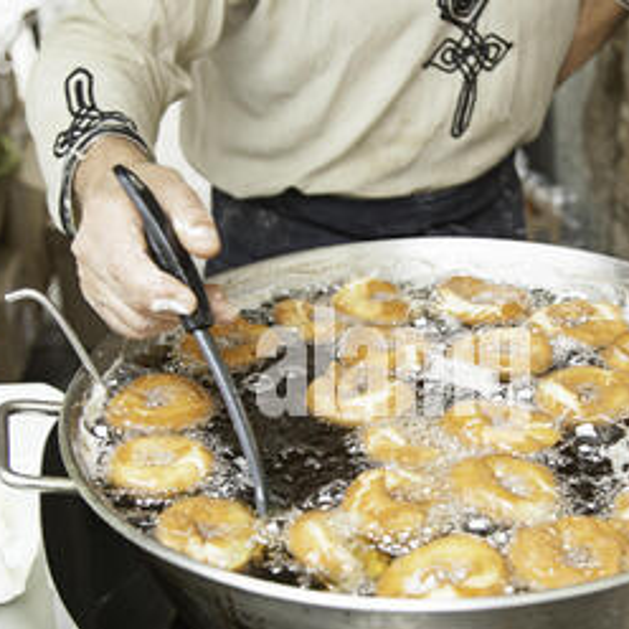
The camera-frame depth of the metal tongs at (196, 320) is 1.21 meters.
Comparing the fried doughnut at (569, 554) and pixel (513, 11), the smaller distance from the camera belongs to the fried doughnut at (569, 554).
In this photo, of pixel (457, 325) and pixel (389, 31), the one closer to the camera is pixel (457, 325).
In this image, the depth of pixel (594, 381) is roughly 1.36 meters.
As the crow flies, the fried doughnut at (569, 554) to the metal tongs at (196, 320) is 0.33 meters.
